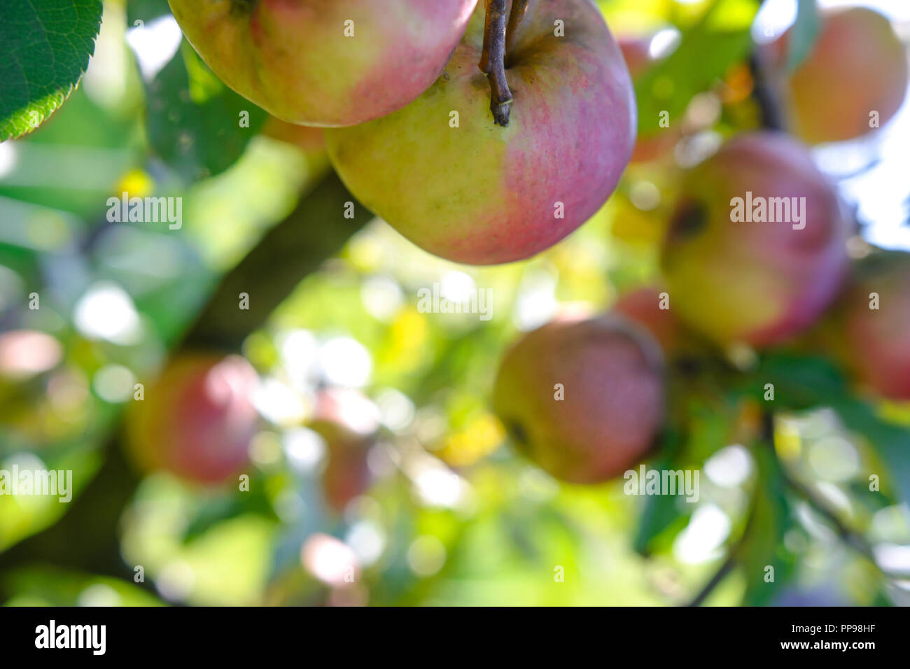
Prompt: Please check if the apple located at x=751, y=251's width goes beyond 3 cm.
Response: yes

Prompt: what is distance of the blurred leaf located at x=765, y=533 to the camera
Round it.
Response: 39 cm

